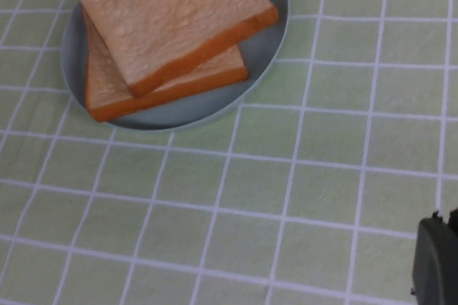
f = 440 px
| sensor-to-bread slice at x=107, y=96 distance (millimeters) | 312 |
